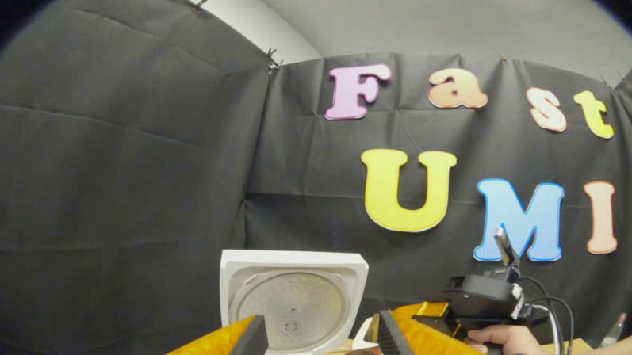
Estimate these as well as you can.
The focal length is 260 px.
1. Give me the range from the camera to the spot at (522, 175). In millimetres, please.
726 millimetres
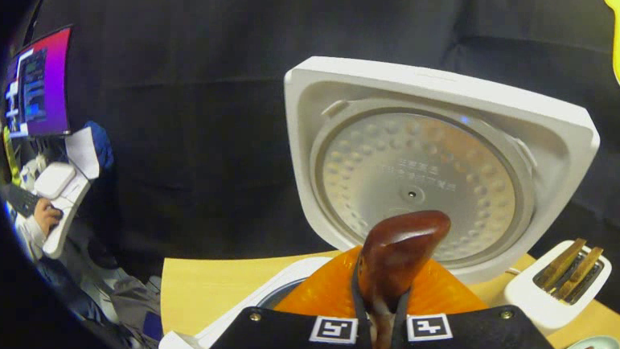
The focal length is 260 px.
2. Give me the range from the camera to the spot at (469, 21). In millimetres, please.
503 millimetres
